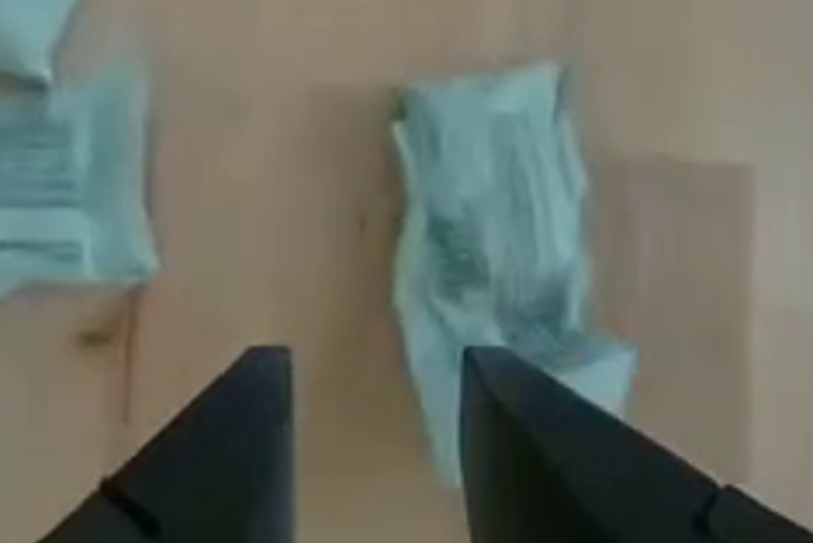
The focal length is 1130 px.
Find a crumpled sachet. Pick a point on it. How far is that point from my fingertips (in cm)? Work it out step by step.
Where the fingertips would meet: at (407, 406), depth ~ 10.9 cm
Crumpled sachet: at (496, 257), depth ~ 15.3 cm
Ahead = object depth - fingertip depth = 15.3 - 10.9 = 4.4 cm
Right of the fingertips ~ 1.6 cm
Down from the fingertips ~ -1.3 cm
Straight-line distance = sqrt(ahead**2 + right**2 + down**2) = sqrt(4.4**2 + 1.6**2 + (-1.3)**2) = 4.9 cm
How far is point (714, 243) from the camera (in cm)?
16.3
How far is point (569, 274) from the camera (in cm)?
15.5
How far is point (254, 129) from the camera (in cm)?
15.4
